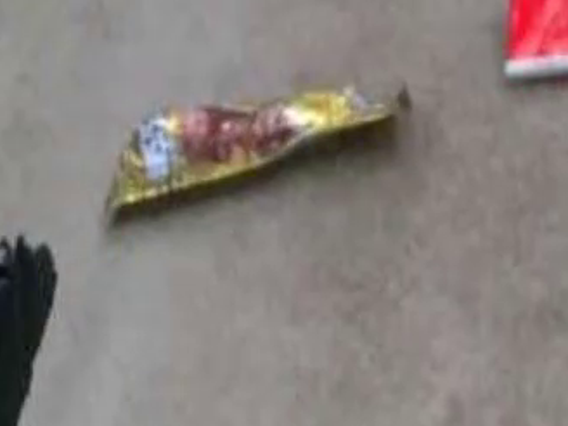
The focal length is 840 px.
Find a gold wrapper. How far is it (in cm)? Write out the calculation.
Location: (182, 149)
Endpoints: (119, 168), (365, 95)
Size in pixels = sqrt((365 - 119)^2 + (168 - 95)^2) = 257 px
Real size ≈ 16.7 cm
Depth = focal length * real size / size in pixels = 840 * 16.7 / 257 = 54.6 cm
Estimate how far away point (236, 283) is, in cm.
50.4
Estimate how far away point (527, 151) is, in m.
0.531
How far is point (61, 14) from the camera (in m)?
0.691
